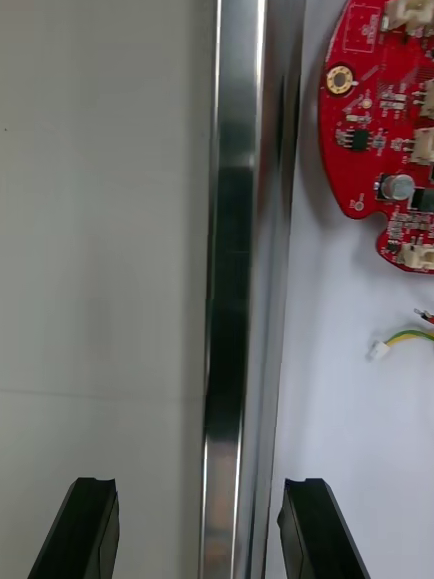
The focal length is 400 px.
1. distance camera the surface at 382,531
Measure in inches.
About 5.7 in
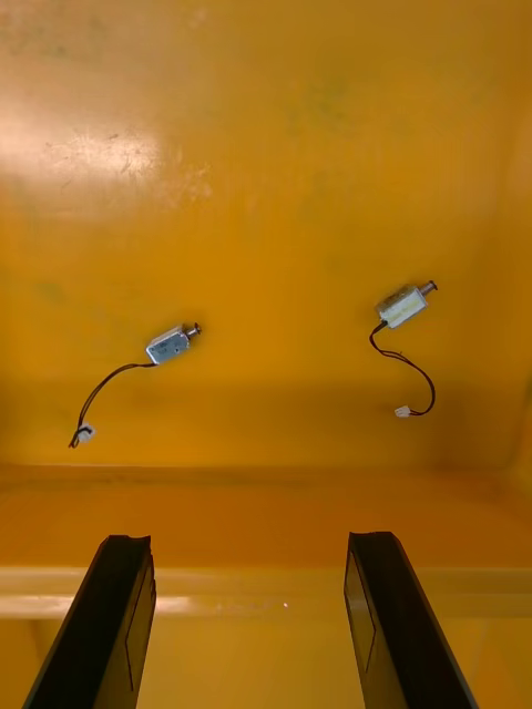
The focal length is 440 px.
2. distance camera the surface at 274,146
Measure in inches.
About 7.5 in
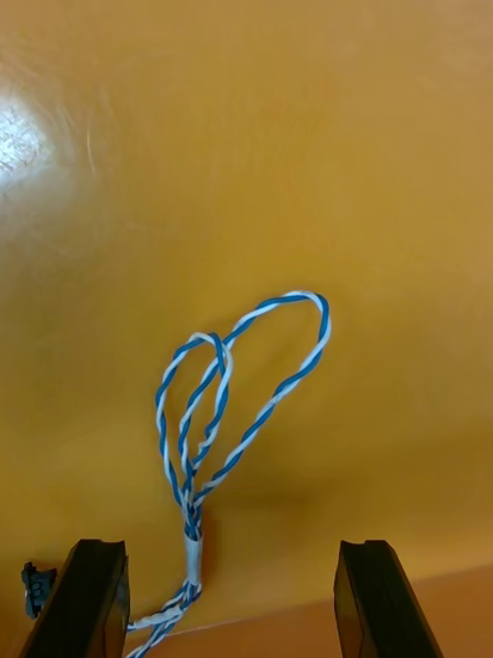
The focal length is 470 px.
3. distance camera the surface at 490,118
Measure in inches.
About 3.2 in
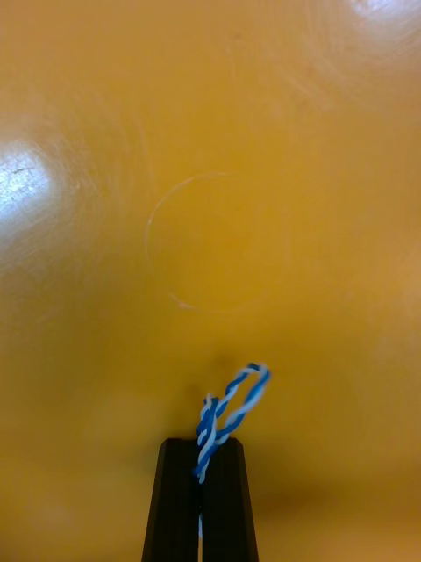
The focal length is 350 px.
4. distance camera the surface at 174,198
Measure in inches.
About 2.9 in
